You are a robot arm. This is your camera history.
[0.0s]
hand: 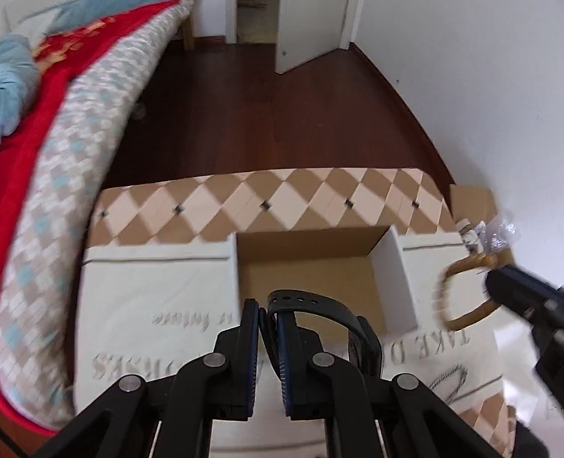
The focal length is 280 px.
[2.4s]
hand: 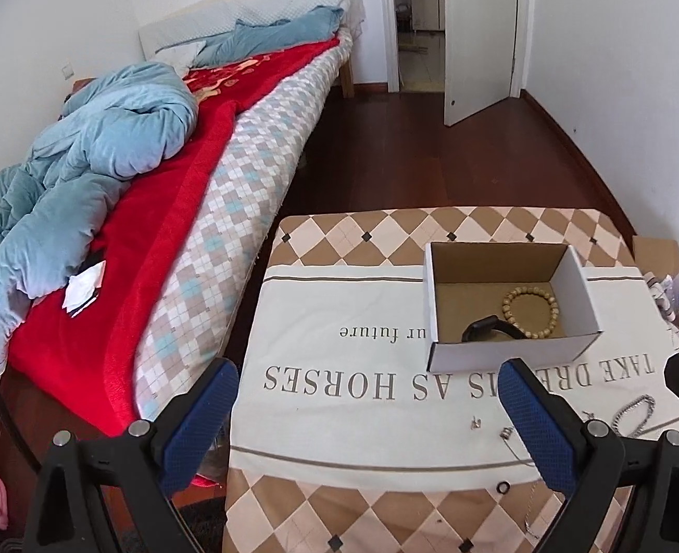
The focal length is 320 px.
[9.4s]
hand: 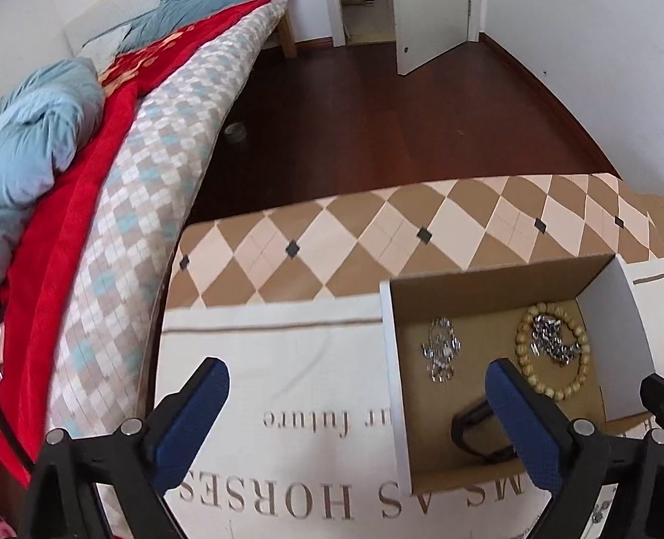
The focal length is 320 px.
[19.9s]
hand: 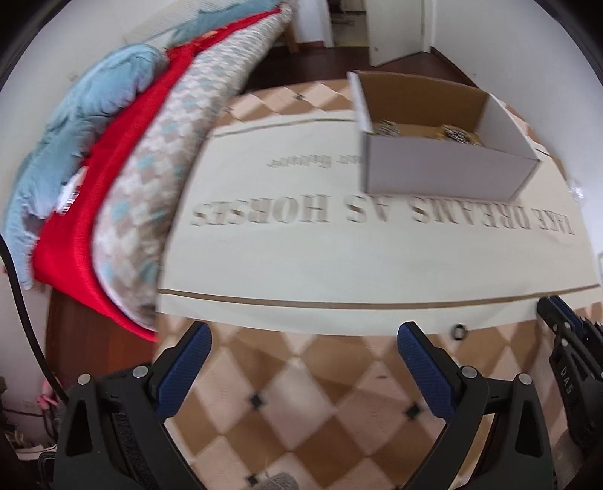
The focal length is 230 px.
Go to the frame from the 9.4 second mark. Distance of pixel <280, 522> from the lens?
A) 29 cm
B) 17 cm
B
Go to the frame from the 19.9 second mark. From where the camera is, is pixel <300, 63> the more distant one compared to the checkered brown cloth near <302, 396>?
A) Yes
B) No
A
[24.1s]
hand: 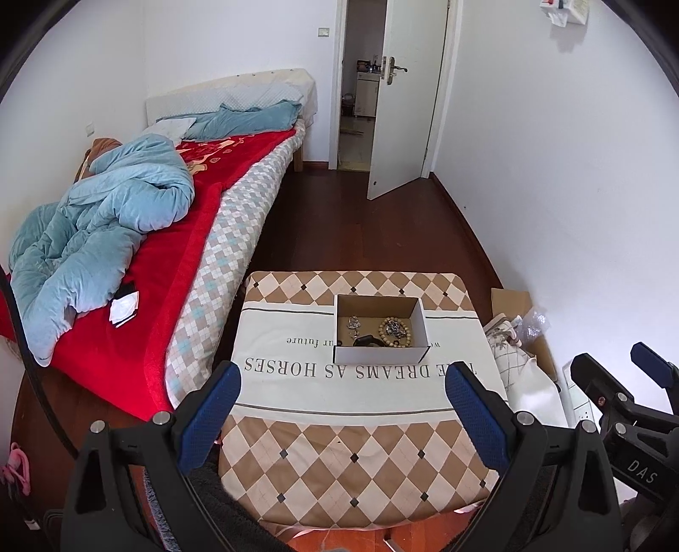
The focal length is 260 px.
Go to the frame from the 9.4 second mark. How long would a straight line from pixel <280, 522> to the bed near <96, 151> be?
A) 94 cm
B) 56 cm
B
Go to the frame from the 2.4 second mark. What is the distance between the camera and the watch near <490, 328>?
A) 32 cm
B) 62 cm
A
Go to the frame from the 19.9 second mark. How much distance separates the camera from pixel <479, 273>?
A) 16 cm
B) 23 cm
A
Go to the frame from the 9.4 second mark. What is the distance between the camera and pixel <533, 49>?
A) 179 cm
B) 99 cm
B
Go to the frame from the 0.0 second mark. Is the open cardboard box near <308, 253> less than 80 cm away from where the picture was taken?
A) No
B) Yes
B
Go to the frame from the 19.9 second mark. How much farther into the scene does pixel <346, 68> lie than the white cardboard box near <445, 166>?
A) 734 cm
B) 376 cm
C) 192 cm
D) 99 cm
D
